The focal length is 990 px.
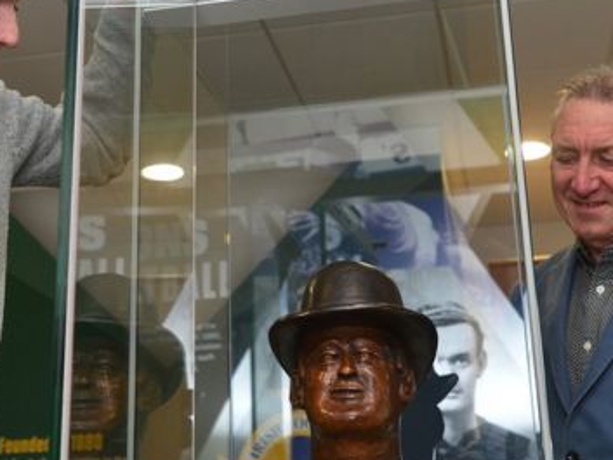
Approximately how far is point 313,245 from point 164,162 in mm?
1117

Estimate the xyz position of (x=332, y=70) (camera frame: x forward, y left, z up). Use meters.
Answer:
(1.85, -0.05, 0.30)

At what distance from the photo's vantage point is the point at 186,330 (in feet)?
4.71

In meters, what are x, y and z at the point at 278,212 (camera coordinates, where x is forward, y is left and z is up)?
(2.31, 0.06, 0.04)

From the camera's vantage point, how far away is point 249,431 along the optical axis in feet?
6.30

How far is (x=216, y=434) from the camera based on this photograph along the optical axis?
5.26 feet

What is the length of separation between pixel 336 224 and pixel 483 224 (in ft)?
1.40

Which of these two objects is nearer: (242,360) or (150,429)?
(150,429)

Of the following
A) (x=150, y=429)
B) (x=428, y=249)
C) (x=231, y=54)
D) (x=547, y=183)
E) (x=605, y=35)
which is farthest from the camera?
(x=547, y=183)

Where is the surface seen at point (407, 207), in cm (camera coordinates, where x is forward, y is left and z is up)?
(241, -24, 5)

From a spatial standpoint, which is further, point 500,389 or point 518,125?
point 500,389

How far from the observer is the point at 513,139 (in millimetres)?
1253

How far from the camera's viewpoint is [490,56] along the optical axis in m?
1.41

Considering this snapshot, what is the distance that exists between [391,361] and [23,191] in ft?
2.91

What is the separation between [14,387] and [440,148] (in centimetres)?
273

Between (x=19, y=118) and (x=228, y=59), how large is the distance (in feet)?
1.29

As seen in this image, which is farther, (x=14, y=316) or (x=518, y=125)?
(x=14, y=316)

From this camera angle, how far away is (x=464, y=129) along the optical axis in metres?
1.88

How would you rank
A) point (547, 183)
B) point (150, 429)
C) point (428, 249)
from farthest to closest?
point (547, 183), point (428, 249), point (150, 429)

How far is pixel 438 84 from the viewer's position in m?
1.79

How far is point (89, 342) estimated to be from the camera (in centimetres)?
93

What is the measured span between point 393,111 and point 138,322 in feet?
3.21

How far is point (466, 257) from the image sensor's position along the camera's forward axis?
2.38m
